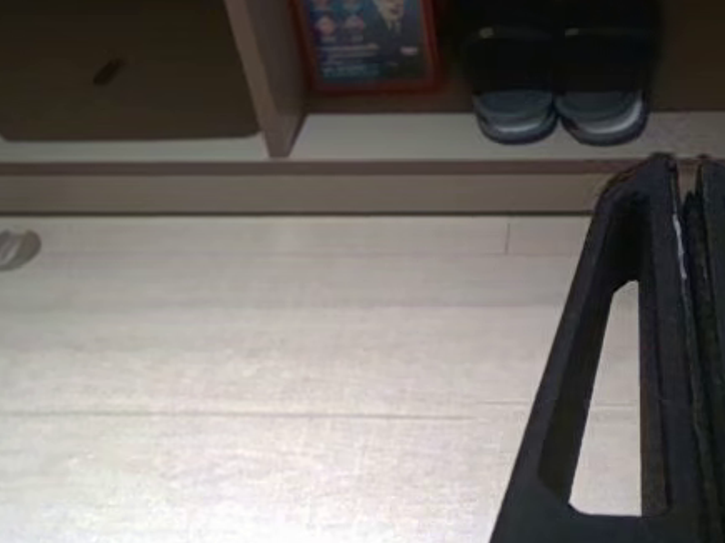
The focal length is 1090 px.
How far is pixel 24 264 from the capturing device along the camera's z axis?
3.804 feet

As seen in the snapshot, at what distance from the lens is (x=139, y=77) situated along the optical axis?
4.025 feet

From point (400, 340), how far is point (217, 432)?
176 mm

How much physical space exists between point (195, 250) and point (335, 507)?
1.148ft

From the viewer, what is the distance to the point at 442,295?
103.2cm

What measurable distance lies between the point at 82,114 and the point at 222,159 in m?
0.18

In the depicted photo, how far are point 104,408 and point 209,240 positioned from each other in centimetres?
21.3

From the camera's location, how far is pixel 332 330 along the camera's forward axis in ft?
3.36

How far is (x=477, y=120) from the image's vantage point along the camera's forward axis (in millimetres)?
1085

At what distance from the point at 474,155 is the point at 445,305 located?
0.497 ft

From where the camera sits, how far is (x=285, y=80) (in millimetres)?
1082

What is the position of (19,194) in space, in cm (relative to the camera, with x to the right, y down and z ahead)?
(-33.6, -8.1, 118.6)

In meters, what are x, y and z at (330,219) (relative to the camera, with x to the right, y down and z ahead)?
(-0.026, -0.055, 1.132)

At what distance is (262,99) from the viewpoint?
3.444ft

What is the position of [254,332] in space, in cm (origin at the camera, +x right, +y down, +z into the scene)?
(-9.3, 5.4, 104.1)

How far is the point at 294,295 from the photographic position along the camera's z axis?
1.06m

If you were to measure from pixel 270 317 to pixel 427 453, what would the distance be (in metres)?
0.23

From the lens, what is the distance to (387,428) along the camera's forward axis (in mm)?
936
